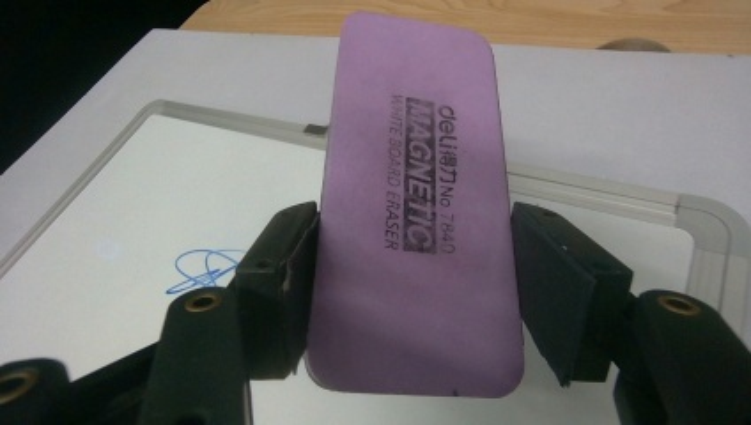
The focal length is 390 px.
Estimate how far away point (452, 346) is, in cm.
8.5
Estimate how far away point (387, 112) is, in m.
0.105
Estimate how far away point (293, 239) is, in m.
0.080
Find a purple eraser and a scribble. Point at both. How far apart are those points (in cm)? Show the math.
Purple eraser: at (415, 332), depth ≈ 8.5 cm
Scribble: at (202, 264), depth ≈ 24.3 cm
Gap in the image plane ≈ 11.8 cm
Depth gap = 24.3 − 8.5 = 15.8 cm
Distance = √(gap in the image plane² + depth gap²) = √(11.8² + 15.8²) = 19.7 cm
